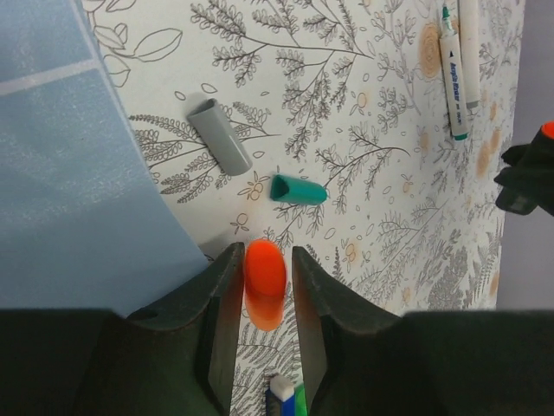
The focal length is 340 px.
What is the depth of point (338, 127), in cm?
19.2
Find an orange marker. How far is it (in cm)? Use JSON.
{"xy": [264, 262], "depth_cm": 13.4}
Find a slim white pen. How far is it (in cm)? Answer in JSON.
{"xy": [451, 52], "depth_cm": 25.8}
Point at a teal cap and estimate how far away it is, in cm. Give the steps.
Location: (289, 190)
Opposite edges: (296, 203), (301, 179)
Size in the image = sqrt((301 - 296)^2 + (203 - 179)^2) = 25 px
Physical size: about 1.2 cm
Depth = focal length * physical size / size in the image = 340 * 1.2 / 25 = 16.3 cm
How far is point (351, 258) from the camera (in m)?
0.22
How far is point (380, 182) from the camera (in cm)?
23.4
